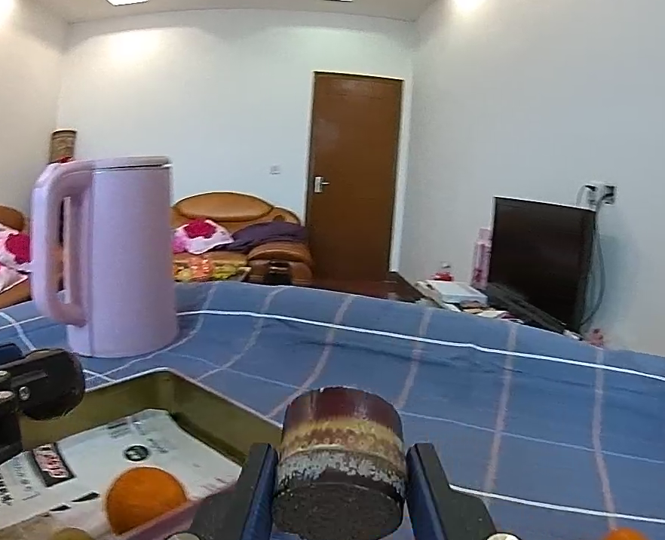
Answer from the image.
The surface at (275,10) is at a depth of 409 centimeters.
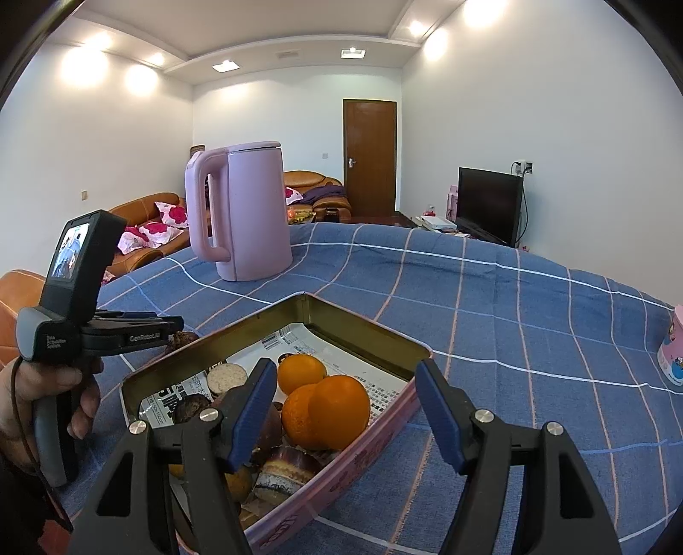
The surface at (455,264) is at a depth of 35 centimeters.
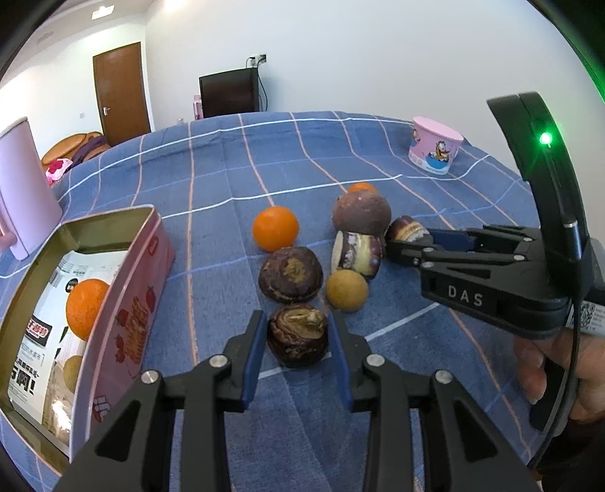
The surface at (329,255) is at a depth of 19 centimeters.
